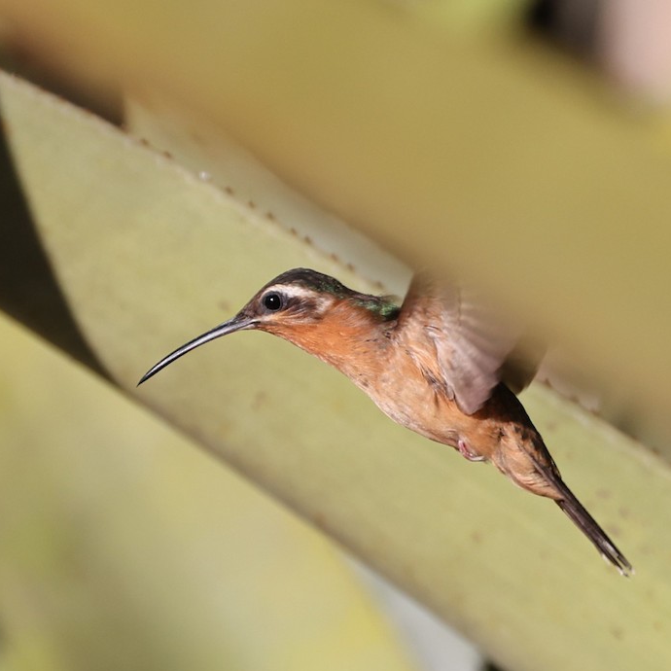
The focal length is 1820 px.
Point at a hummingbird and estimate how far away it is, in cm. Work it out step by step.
Pixel: (418, 370)
Endpoints: (267, 282), (632, 569)
Size in the image = sqrt((632 - 267)**2 + (569 - 282)**2) = 464 px
Real size ~ 10.6 cm
Depth = focal length * real size / size in the image = 1820 * 10.6 / 464 = 41.6 cm
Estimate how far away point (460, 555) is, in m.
0.396
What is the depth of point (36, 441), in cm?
56.0
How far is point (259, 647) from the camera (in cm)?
55.4
